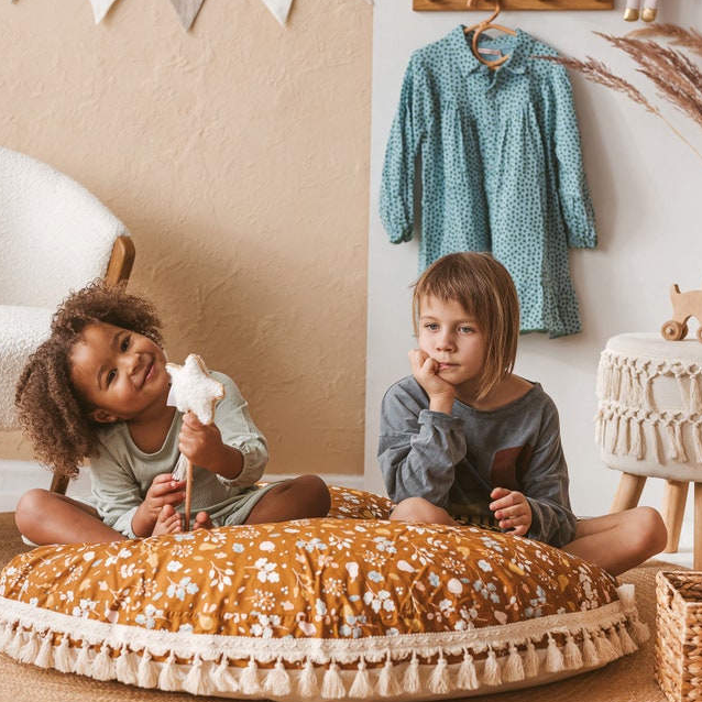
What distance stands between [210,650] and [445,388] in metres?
0.62

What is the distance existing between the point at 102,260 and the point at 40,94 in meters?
0.67

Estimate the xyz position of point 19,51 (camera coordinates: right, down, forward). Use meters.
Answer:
(-0.86, -0.78, 2.81)

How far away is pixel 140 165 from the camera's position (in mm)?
2839

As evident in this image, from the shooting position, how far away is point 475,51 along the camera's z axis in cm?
265

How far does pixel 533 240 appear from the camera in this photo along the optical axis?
103 inches

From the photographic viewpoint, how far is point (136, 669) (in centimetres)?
141

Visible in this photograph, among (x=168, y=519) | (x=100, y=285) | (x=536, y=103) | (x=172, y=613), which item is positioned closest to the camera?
(x=172, y=613)

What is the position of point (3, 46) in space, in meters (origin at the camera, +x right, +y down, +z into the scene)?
(-0.90, -0.79, 2.81)

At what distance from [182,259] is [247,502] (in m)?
1.15

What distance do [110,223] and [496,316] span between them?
103 cm

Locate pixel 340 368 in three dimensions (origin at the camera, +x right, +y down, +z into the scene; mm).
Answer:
(-28, 45, 2881)

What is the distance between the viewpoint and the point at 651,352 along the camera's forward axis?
87.1 inches

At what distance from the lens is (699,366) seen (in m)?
2.17

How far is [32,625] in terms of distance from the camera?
1.50 metres

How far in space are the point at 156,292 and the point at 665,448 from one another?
138 centimetres

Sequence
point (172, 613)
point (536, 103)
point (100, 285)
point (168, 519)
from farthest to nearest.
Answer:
point (536, 103)
point (100, 285)
point (168, 519)
point (172, 613)

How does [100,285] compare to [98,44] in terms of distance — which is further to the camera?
[98,44]

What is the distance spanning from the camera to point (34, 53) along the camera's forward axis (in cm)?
281

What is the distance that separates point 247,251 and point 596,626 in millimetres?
1601

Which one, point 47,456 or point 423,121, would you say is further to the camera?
point 423,121

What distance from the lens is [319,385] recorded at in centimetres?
289

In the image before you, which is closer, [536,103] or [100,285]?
[100,285]
